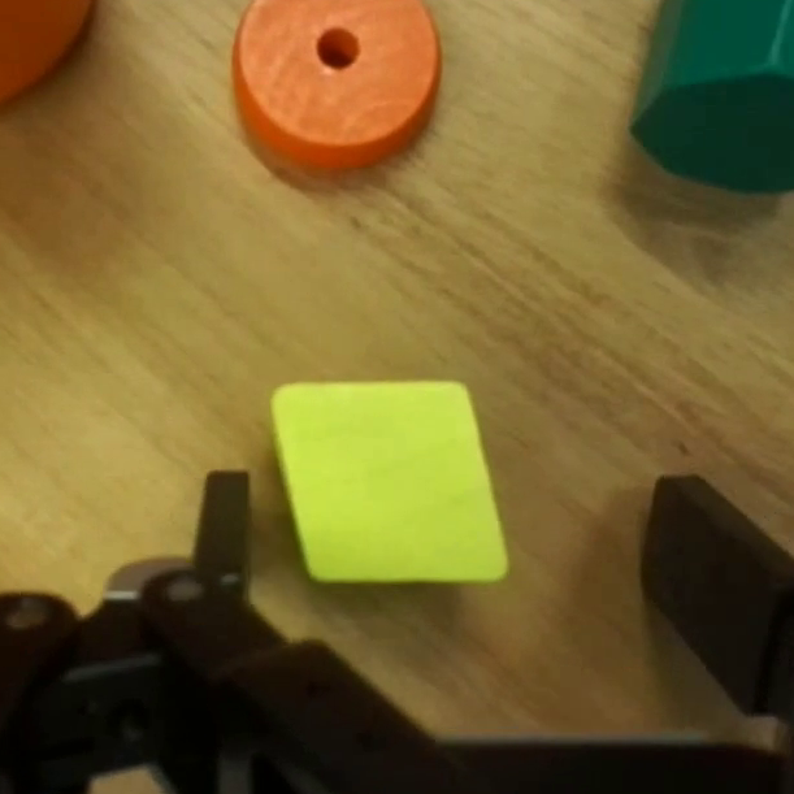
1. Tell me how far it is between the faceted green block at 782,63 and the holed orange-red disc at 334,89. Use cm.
around 6.9 cm
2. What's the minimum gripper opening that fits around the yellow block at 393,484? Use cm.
around 2.9 cm
